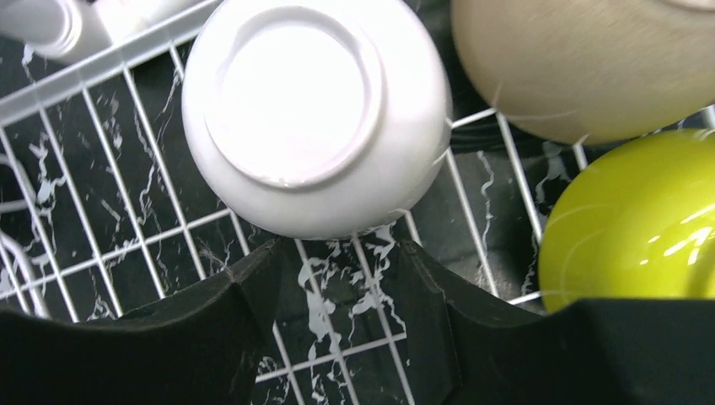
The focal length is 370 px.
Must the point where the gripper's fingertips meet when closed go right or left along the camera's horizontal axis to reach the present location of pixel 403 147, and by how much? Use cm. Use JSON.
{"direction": "right", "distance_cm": 2.2}

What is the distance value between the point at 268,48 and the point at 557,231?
13.3cm

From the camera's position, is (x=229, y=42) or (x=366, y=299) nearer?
(x=229, y=42)

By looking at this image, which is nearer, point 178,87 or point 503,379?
point 503,379

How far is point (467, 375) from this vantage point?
0.061m

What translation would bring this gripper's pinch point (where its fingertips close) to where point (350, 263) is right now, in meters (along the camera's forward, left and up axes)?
(0.069, -0.003, -0.016)

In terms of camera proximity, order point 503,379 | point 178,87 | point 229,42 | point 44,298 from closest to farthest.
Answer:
point 503,379 → point 229,42 → point 178,87 → point 44,298

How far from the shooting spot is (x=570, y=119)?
13.8 centimetres

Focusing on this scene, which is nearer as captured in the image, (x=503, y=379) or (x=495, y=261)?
(x=503, y=379)

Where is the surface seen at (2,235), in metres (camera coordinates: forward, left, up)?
(0.232, 0.228, -0.019)

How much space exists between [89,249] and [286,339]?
144mm

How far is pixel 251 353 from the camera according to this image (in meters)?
0.102

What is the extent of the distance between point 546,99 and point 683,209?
0.055 meters

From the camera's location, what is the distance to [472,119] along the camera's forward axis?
196mm

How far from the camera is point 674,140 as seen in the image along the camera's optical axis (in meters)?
0.134

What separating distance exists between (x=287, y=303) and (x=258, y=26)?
0.162 meters

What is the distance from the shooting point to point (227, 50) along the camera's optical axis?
0.113m

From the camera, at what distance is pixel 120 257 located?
0.776ft

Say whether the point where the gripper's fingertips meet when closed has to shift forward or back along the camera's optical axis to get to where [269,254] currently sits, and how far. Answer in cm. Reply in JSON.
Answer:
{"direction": "back", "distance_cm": 2.5}

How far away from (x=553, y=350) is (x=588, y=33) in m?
0.102

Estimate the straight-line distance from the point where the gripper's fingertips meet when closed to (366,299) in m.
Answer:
0.080

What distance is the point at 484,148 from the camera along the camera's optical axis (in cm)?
20.2

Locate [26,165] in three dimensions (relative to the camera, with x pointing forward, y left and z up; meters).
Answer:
(0.239, 0.219, 0.027)

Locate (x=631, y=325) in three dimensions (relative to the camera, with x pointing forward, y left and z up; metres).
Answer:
(0.033, -0.025, -0.011)

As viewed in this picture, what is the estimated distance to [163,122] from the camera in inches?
8.84

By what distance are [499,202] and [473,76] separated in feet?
0.257

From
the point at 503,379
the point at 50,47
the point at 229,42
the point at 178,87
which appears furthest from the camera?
the point at 178,87
